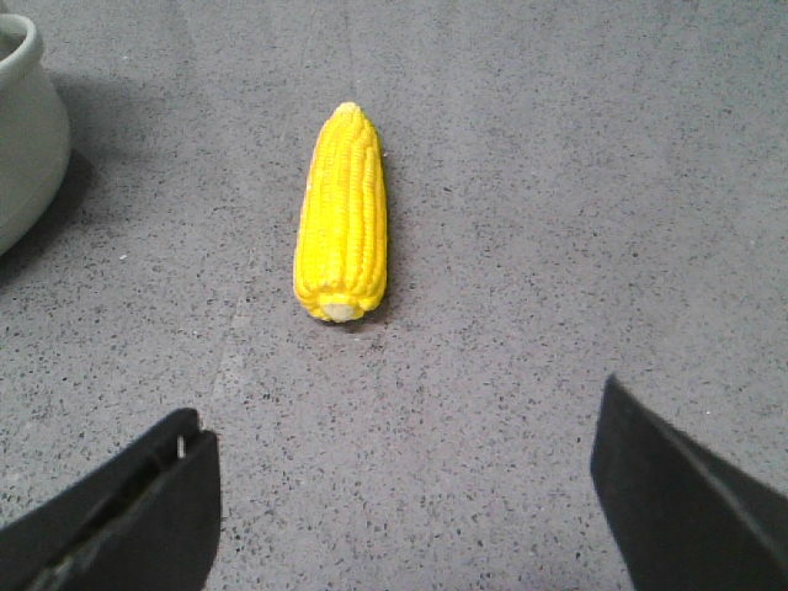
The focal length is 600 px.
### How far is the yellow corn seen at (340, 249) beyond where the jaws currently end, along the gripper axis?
20.8 cm

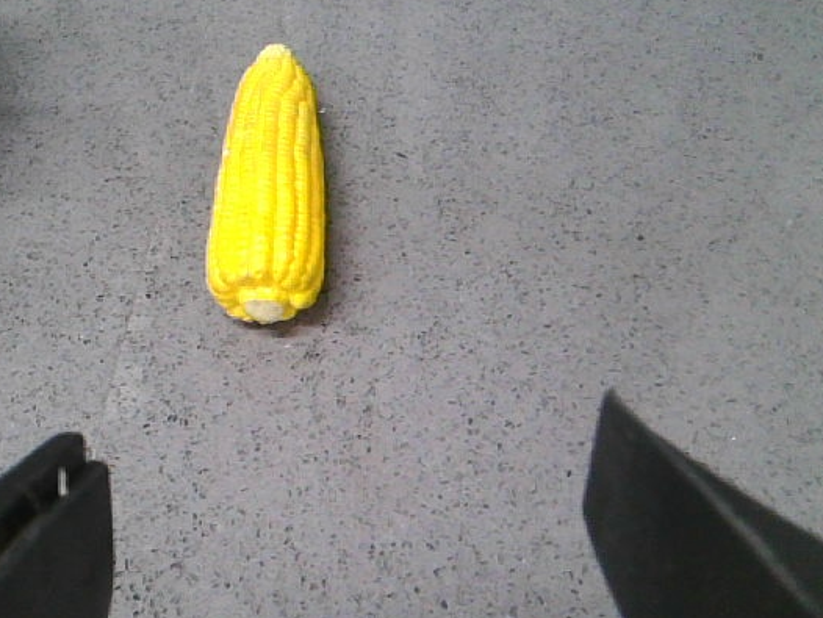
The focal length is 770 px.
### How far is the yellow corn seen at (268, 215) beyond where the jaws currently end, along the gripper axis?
21.6 cm

